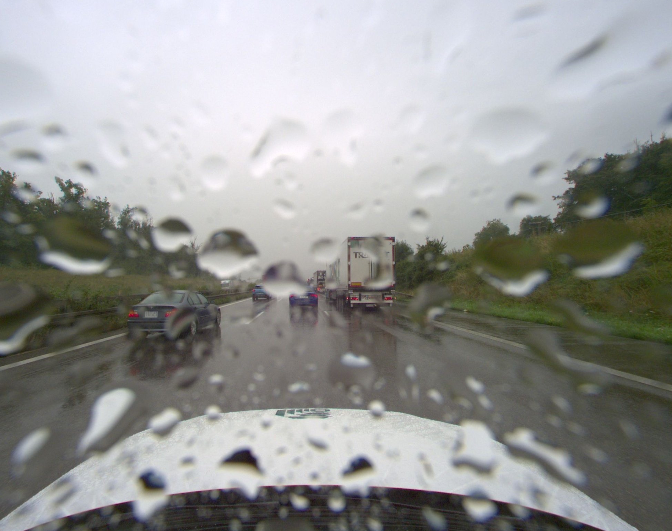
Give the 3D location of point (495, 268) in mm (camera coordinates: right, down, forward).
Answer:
(11610, 331, 26499)

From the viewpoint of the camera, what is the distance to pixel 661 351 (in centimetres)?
914

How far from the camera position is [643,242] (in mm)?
17291

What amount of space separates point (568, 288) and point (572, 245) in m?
5.23

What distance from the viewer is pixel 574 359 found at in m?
6.89

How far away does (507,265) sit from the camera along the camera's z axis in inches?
975

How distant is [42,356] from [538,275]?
2314 centimetres

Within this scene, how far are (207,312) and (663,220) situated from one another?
2111cm

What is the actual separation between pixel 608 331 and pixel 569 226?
1677cm

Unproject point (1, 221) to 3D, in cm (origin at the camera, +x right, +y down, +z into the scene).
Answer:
(-5468, -709, 4866)

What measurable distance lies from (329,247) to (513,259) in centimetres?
1475

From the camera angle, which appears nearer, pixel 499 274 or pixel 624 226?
pixel 624 226

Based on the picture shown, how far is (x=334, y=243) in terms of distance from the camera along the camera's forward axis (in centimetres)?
1841

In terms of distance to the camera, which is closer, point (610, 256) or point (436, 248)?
point (610, 256)

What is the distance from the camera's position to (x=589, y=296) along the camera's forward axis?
622 inches

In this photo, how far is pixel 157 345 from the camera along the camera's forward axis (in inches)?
325

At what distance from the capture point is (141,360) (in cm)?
802

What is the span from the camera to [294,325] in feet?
62.6

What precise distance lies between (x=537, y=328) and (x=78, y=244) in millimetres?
88000

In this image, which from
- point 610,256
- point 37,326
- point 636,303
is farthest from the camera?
point 610,256

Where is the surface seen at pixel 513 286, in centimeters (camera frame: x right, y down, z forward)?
(1074, 137, 2208)

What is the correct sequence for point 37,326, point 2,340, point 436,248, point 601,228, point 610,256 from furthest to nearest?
point 436,248, point 601,228, point 610,256, point 37,326, point 2,340

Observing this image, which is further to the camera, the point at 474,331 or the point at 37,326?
the point at 474,331
